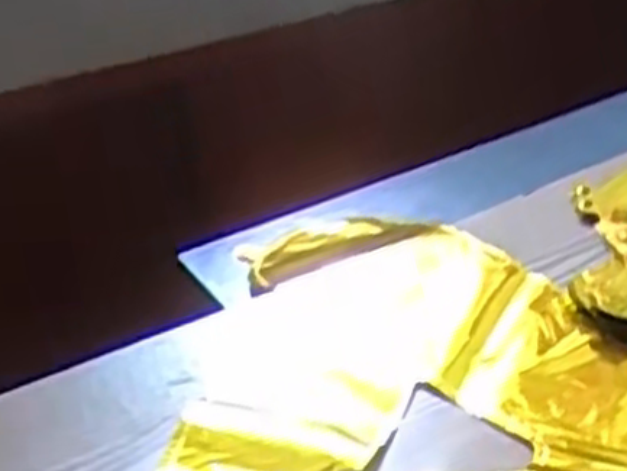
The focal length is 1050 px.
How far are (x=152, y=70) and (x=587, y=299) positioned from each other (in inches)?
26.43

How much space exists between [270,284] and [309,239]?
0.200ft

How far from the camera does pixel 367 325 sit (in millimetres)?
638

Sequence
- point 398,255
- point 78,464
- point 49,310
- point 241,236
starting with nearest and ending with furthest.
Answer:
point 78,464 → point 398,255 → point 241,236 → point 49,310

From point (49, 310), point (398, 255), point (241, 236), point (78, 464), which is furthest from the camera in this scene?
point (49, 310)

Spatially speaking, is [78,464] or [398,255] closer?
[78,464]

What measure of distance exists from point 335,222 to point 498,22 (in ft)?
1.904

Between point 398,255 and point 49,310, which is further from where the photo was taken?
point 49,310

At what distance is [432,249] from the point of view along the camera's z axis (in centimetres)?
62.8

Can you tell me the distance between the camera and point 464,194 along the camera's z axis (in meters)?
0.761

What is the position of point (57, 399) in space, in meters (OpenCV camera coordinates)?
(-0.125, 0.081, 0.529)

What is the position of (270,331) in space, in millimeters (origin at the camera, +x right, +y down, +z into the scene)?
(-25, 56, 616)

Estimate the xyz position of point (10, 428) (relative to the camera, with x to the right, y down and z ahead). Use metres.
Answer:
(-0.142, 0.092, 0.511)

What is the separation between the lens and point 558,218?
26.59 inches

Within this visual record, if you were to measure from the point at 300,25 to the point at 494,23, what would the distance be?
253mm

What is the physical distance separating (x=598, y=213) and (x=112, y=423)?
1.011 ft

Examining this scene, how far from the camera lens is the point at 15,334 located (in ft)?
2.656

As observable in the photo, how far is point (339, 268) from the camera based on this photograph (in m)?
0.609

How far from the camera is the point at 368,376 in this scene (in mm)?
656

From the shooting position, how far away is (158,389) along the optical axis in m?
0.524

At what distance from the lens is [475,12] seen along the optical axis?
1.171 meters

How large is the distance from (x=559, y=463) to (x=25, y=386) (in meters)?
0.265
